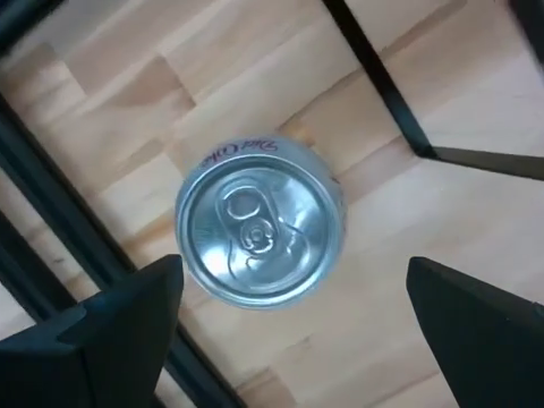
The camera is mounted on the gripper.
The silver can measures 57 mm across.
